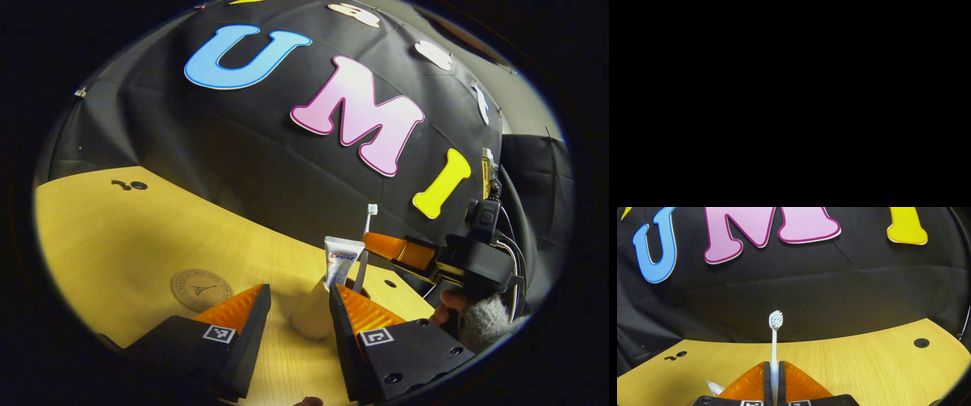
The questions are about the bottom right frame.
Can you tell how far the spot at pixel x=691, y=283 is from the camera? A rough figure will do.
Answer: approx. 37 cm
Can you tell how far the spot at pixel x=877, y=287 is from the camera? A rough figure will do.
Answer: approx. 34 cm
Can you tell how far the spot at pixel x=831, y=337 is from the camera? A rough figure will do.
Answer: approx. 43 cm
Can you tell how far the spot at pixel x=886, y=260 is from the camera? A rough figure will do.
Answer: approx. 30 cm
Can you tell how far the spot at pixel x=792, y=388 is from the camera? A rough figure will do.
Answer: approx. 9 cm
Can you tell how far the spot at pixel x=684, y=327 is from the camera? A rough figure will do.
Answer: approx. 49 cm
